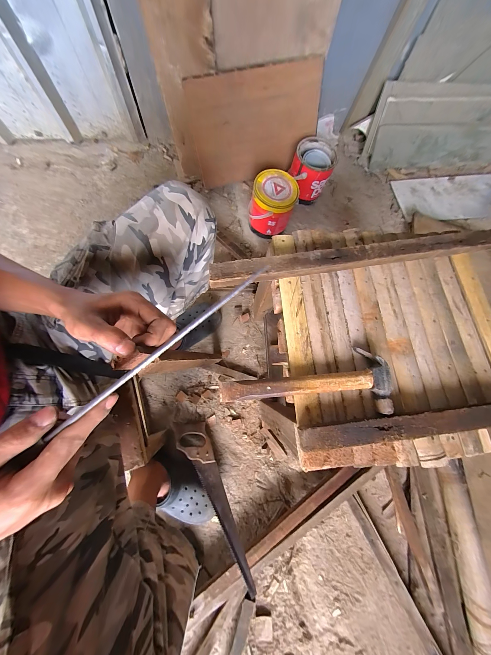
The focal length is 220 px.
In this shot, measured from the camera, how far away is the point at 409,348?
0.353 m

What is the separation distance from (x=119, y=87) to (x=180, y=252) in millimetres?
846

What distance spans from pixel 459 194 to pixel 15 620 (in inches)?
68.58

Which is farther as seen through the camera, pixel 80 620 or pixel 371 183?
pixel 371 183

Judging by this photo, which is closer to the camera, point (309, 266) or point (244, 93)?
point (309, 266)

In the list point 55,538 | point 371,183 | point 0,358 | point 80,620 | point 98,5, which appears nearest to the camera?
point 80,620

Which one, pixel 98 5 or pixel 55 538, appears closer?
pixel 55 538

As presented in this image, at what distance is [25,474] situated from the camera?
0.164 metres

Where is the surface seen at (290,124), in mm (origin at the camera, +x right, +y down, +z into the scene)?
(163, -740, 790)

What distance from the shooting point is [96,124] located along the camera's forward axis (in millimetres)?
824

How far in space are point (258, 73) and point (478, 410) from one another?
1006 mm

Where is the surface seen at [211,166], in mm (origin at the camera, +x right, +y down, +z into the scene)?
(-130, -610, 820)

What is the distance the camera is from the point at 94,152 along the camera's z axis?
869mm

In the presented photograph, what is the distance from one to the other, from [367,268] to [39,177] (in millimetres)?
1197

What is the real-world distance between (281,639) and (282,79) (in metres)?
1.619

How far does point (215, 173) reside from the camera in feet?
2.767

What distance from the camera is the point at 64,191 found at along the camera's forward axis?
32.55 inches

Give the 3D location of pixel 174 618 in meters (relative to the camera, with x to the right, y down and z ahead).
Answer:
(-0.105, 0.431, 0.321)

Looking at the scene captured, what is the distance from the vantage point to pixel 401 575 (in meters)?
0.604

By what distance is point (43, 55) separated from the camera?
0.637 meters

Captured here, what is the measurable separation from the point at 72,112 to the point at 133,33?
38.4cm

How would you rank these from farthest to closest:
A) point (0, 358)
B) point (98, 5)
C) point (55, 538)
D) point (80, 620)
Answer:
point (98, 5)
point (0, 358)
point (55, 538)
point (80, 620)

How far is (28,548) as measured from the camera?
26.0cm
